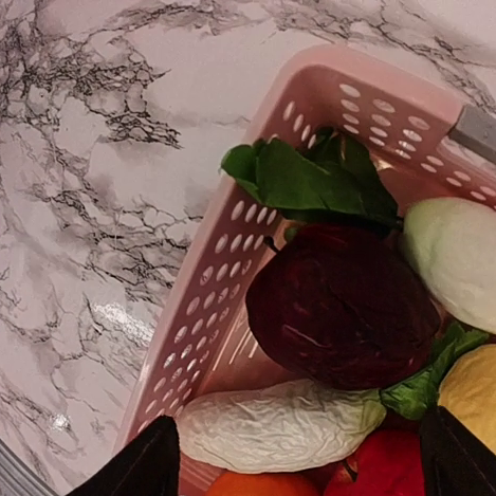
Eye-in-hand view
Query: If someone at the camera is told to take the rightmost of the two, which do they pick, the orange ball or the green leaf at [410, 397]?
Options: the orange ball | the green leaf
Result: the green leaf
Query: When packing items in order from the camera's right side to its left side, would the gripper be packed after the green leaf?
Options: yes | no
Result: yes
